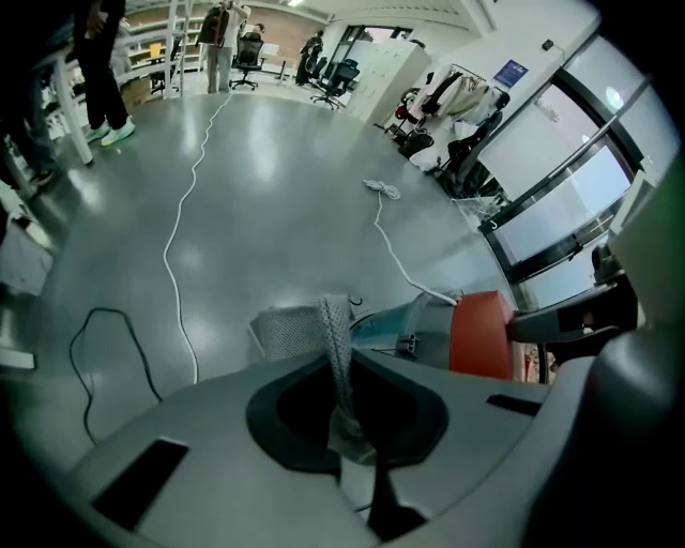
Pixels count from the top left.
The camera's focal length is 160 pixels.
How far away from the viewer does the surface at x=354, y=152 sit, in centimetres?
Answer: 114.0 centimetres
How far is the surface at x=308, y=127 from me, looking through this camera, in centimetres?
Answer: 106.2 centimetres
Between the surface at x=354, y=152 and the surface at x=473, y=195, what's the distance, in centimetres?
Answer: 217.2 centimetres
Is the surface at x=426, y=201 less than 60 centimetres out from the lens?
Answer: no
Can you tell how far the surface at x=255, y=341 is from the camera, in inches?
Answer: 15.2 inches
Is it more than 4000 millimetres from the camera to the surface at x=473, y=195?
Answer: no
